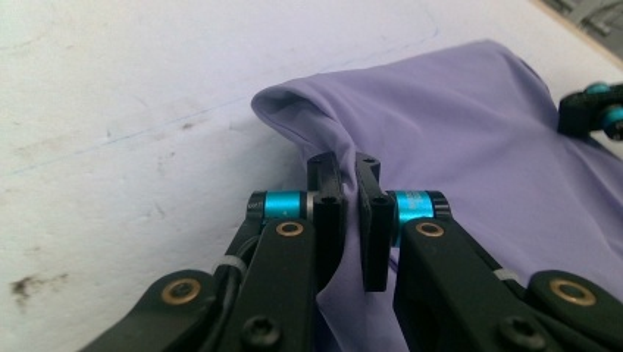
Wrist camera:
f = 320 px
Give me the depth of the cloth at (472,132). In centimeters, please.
Depth: 18.5 cm.
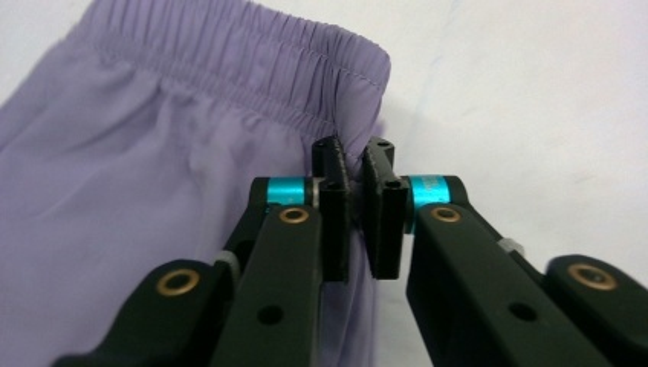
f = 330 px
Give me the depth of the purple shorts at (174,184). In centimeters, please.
Depth: 12.0 cm.
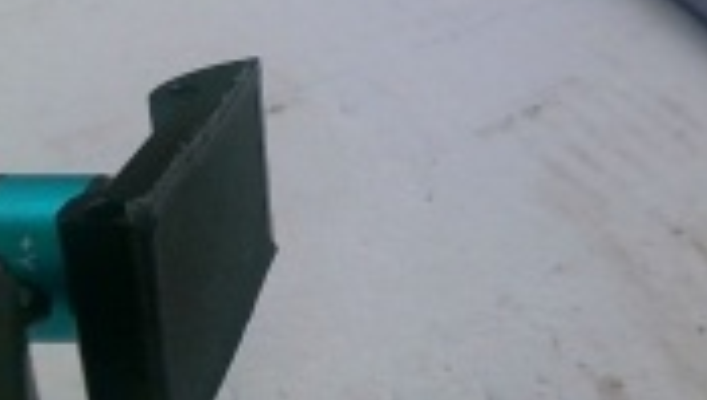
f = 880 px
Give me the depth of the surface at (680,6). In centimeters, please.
Depth: 31.0 cm.
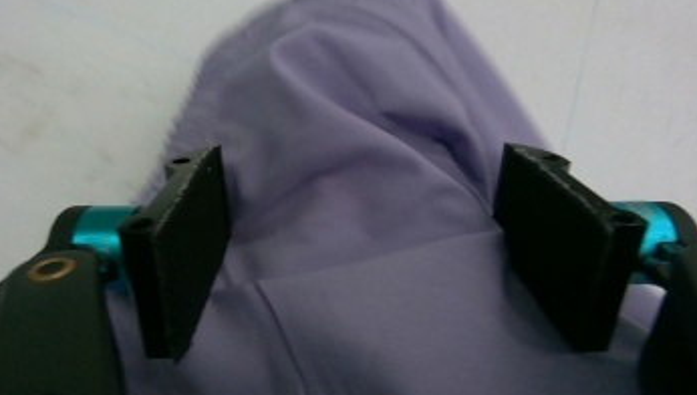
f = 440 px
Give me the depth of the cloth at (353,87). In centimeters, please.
Depth: 16.4 cm.
